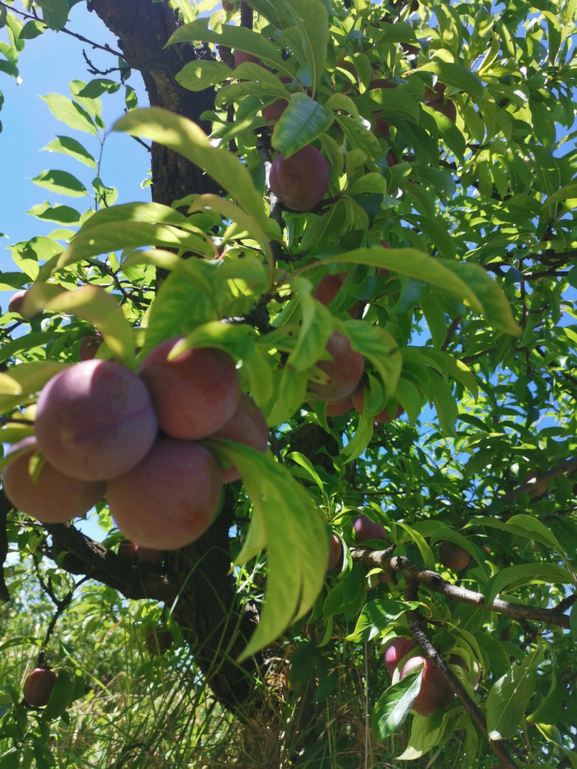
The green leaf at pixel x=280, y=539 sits 31.0 centimeters from the camera.
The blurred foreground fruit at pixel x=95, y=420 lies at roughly 32.0 centimeters from the camera.
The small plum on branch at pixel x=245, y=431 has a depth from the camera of 37.1 centimeters.
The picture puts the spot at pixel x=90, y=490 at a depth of 35.1 centimeters.
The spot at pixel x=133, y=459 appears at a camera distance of 33.1 centimeters.
